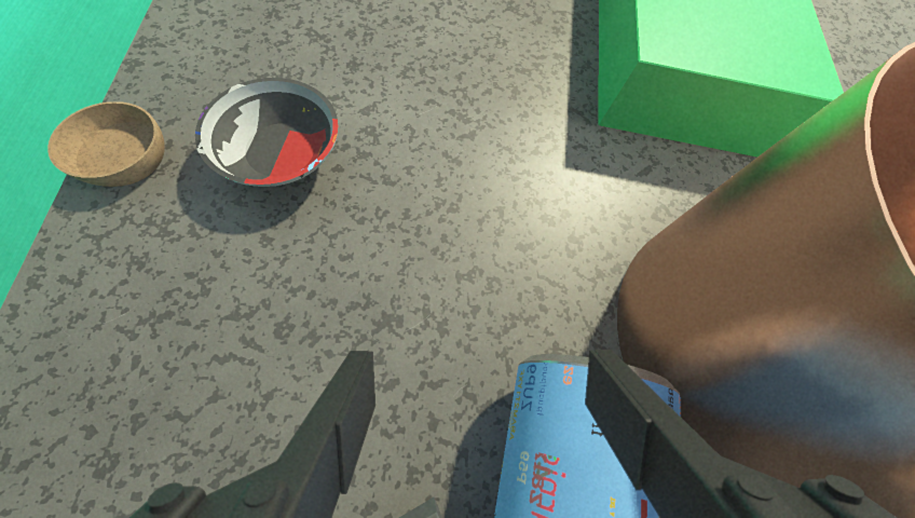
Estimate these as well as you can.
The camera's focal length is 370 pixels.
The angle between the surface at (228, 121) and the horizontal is 50 deg.
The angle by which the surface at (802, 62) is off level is 0 deg.
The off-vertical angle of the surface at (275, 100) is 41 deg.
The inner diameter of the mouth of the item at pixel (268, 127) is 7.9 cm.
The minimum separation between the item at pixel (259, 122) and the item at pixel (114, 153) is 3.0 cm.
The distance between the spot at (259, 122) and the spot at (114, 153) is 9.1 cm.
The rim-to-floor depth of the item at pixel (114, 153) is 1.4 cm.
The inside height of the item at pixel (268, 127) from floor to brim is 2.1 cm.
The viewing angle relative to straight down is 23 deg.
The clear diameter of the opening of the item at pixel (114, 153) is 5.6 cm.
